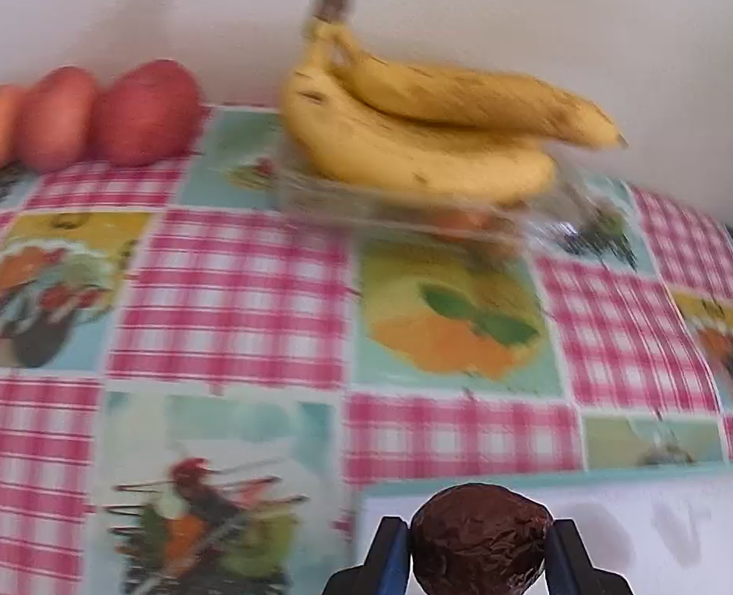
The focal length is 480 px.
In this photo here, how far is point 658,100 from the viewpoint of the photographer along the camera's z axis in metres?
0.345

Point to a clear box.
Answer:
(379, 202)

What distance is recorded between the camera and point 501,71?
13.77 inches

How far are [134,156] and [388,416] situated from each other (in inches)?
9.89

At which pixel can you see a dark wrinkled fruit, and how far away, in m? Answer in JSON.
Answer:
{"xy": [477, 544], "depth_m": 0.098}

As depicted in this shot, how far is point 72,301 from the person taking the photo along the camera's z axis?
0.239 m

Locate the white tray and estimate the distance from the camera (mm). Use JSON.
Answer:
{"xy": [698, 526], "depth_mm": 203}

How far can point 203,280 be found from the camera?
10.14 inches

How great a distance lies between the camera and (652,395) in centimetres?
25.1

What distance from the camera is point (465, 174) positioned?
253mm

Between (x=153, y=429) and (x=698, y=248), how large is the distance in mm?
458

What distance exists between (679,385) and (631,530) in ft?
0.367

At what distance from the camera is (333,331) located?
0.807ft

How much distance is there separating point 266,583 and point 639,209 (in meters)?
0.413

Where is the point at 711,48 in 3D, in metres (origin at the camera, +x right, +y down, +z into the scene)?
(0.270, -0.239, 0.295)

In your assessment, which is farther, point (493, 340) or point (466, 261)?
point (466, 261)

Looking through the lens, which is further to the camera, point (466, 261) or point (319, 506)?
point (466, 261)

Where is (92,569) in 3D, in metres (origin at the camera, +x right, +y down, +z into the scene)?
(-0.131, 0.107, 0.163)

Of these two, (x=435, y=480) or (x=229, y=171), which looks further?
(x=229, y=171)

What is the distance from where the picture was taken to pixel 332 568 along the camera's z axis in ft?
0.592
